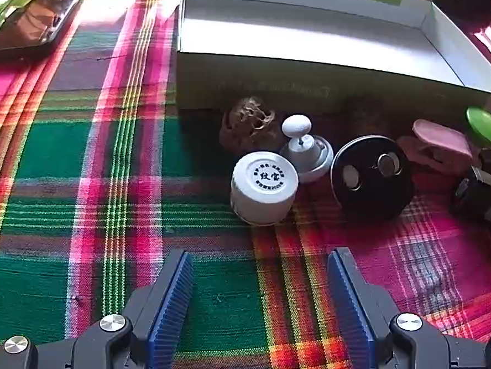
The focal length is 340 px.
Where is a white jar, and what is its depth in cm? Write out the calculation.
Location: (263, 186)
Edge pixels: (260, 225), (268, 152)
Size in pixels = √((268 - 260)² + (225 - 152)²) = 73 px
Physical size ≈ 3.1 cm
Depth = focal length × physical size / size in pixels = 340 × 3.1 / 73 = 14.4 cm
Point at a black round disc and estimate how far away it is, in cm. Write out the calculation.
Location: (371, 177)
Edge pixels: (372, 134), (372, 215)
Size in pixels = 215 - 134 = 81 px
Physical size ≈ 3.8 cm
Depth = focal length × physical size / size in pixels = 340 × 3.8 / 81 = 16.0 cm
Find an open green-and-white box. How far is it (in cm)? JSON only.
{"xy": [315, 37], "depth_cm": 25.1}
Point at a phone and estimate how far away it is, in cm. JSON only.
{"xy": [39, 15], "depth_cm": 21.9}
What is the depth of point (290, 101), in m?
0.182
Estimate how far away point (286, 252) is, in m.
0.139
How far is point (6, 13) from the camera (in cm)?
21.3
